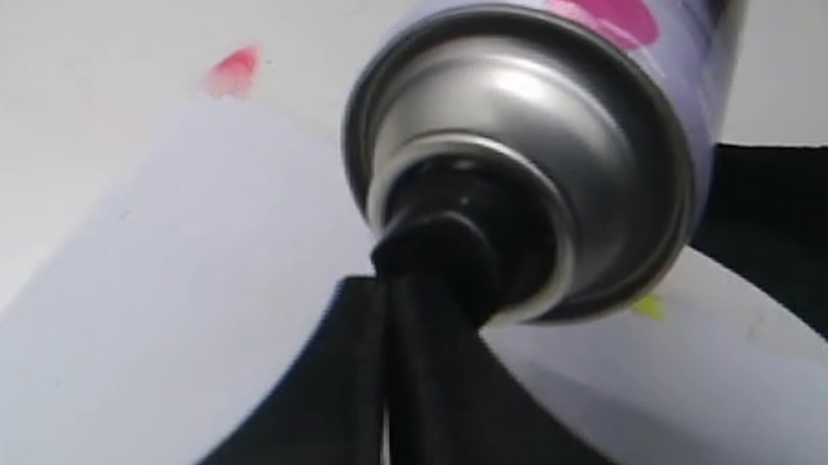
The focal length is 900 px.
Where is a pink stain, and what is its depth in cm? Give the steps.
Position in the image: (234, 67)
Edge pixels: (210, 70), (257, 70)
Apparent size = 257 - 210 = 47 px
Actual size ~ 1.6 cm
Distance from the camera = focal length * actual size / apparent size = 900 * 1.6 / 47 = 30.6 cm
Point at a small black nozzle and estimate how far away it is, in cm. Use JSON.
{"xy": [463, 228], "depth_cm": 11.8}
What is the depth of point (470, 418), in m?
0.081
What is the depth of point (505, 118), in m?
0.128
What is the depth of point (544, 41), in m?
0.129
